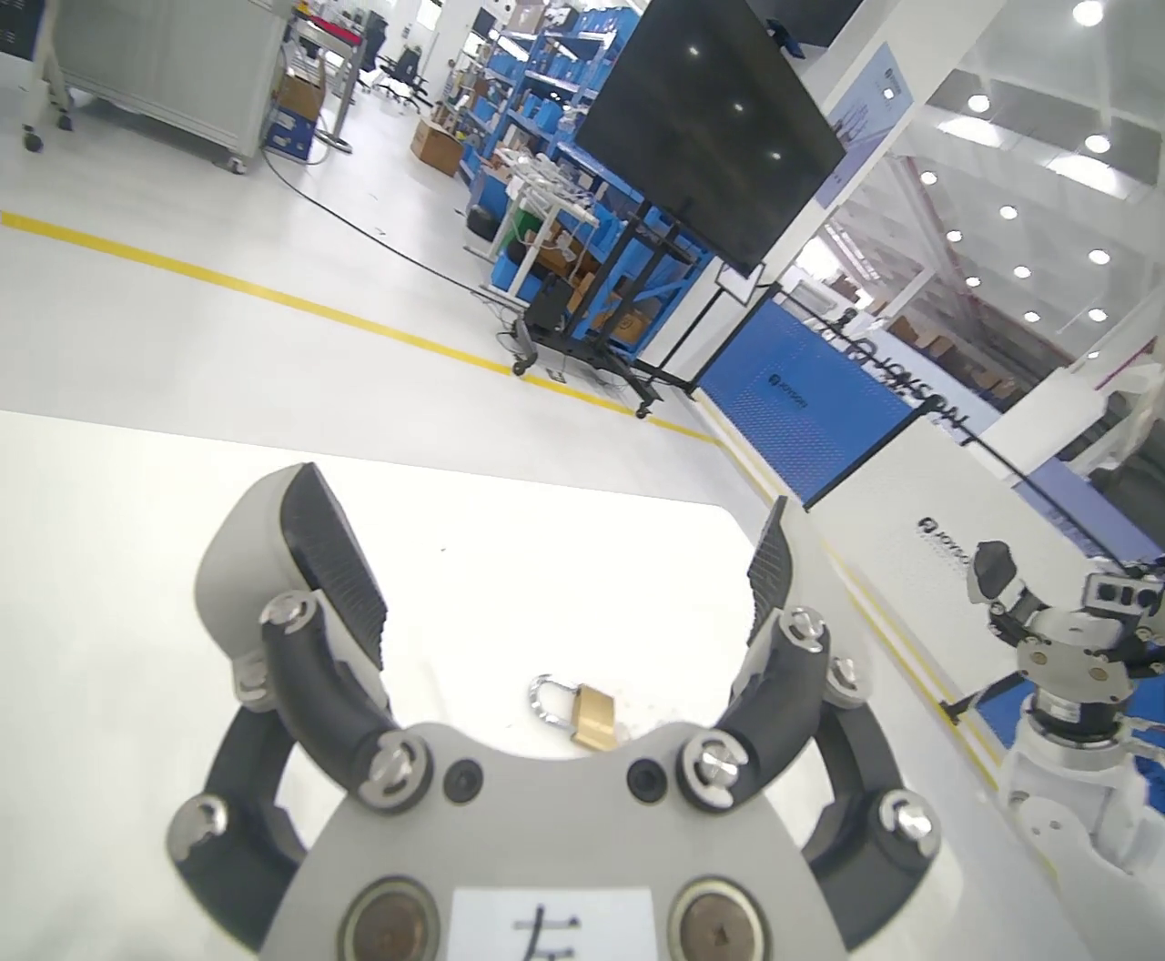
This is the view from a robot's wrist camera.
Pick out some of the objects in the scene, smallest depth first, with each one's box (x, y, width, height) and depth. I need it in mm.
1. brass padlock: [529, 674, 89, 77], 333 mm
2. black flat screen TV: [576, 0, 268, 275], 1964 mm
3. black TV stand: [512, 201, 182, 218], 2435 mm
4. white partition panel: [812, 420, 277, 278], 2584 mm
5. cardboard box: [267, 75, 58, 86], 2589 mm
6. blue box: [266, 106, 50, 55], 2686 mm
7. blue storage bin: [491, 251, 50, 50], 3026 mm
8. blue partition panel: [701, 303, 208, 198], 3112 mm
9. cardboard box: [592, 308, 59, 40], 3321 mm
10. blue storage bin: [532, 100, 31, 33], 3682 mm
11. blue storage bin: [469, 170, 39, 51], 4018 mm
12. cardboard box: [411, 117, 53, 60], 4806 mm
13. black office chair: [376, 48, 55, 65], 5402 mm

